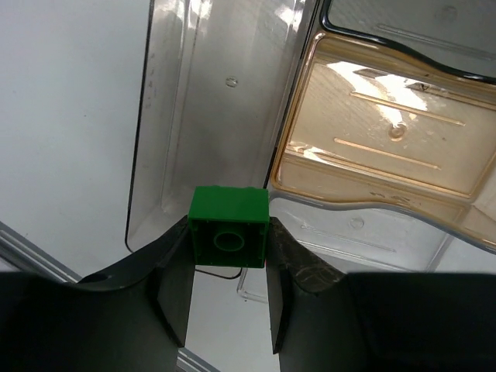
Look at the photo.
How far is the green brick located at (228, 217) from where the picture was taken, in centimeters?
12.7 cm.
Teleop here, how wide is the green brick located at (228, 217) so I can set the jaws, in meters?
0.034 m.
